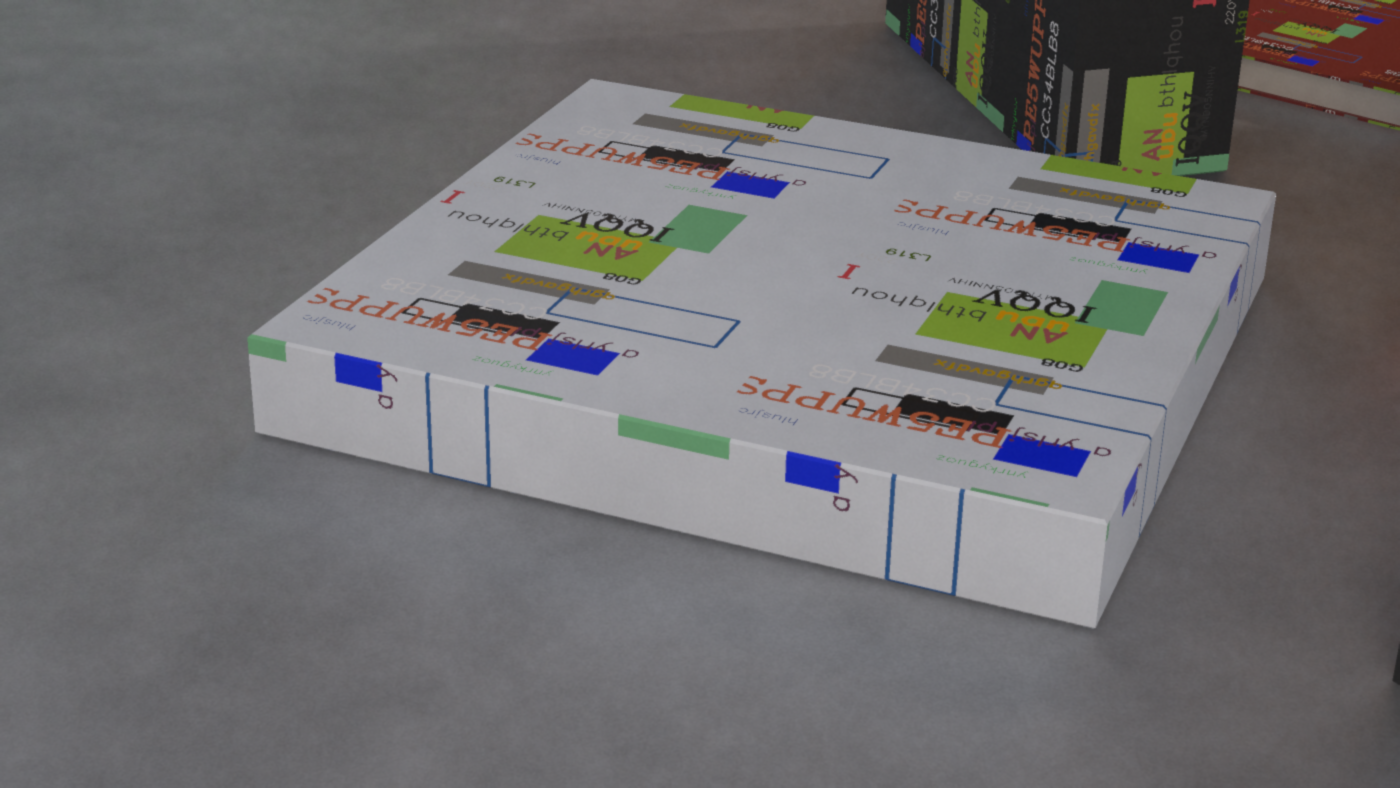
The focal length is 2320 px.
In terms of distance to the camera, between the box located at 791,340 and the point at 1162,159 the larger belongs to the point at 1162,159.
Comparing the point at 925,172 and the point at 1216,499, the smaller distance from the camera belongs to the point at 1216,499.
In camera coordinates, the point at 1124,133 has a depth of 74 centimetres.
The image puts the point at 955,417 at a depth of 55 centimetres.
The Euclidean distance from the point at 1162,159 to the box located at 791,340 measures 22 centimetres.
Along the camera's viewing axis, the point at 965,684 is 50 centimetres out.
